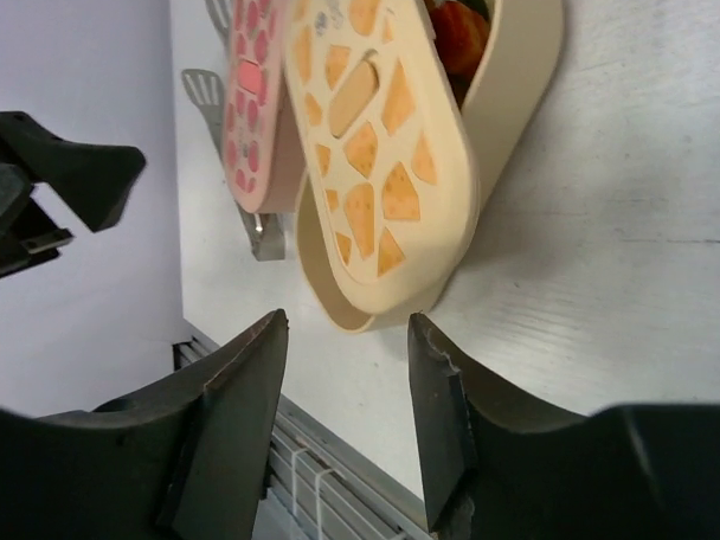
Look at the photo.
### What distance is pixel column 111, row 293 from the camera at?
76.3 cm.

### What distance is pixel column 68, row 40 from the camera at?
70.0 cm.

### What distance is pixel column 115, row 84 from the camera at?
73.8 cm.

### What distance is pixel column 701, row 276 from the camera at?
14.3 cm.

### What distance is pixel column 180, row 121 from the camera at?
72.1 cm.

